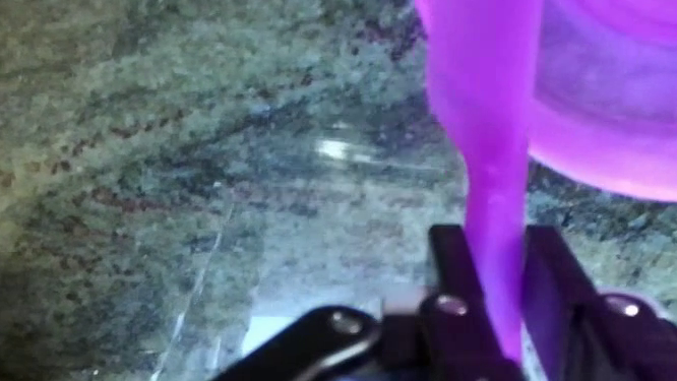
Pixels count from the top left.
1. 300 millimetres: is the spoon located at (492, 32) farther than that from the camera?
Nope.
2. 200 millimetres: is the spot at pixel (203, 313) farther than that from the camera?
Yep.
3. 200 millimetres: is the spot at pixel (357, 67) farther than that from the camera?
Yep.
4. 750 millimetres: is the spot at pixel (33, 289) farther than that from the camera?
Nope.
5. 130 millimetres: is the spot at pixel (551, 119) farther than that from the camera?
Yep.
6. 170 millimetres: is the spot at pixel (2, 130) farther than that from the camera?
Yep.
